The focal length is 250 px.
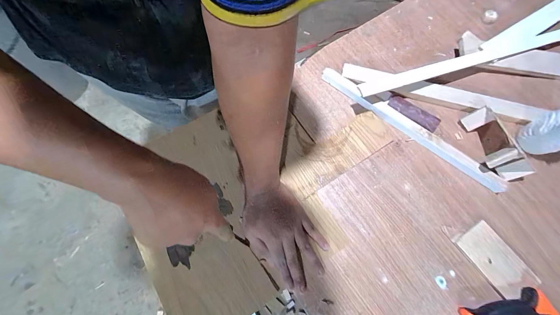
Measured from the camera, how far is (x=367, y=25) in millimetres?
552

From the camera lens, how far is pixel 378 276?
1.299ft

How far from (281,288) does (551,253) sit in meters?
0.45

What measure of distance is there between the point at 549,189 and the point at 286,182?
469 millimetres

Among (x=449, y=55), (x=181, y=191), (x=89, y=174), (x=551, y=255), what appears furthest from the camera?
(x=449, y=55)

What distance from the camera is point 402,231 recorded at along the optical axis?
1.378 ft

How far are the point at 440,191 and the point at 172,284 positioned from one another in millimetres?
469

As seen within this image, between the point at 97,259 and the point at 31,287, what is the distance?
0.27 meters

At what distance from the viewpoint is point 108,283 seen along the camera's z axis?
3.444ft

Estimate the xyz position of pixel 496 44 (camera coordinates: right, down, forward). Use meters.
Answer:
(0.523, -0.273, 0.599)

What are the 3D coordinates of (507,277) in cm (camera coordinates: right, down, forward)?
(36.3, 19.2, 39.5)

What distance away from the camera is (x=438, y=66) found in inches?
27.95

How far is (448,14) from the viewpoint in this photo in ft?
1.84

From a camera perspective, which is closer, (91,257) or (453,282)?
(453,282)

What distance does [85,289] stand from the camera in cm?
104.0

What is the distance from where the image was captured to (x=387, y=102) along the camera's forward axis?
475 millimetres

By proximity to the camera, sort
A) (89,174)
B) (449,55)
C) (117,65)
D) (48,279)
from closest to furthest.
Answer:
(89,174)
(117,65)
(449,55)
(48,279)

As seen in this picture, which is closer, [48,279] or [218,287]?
[218,287]

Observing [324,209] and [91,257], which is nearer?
[324,209]

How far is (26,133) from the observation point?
6.78 inches

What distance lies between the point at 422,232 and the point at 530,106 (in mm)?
326

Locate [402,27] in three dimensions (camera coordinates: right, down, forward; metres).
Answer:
(0.276, -0.293, 0.559)

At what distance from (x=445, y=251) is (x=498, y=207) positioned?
0.427 feet
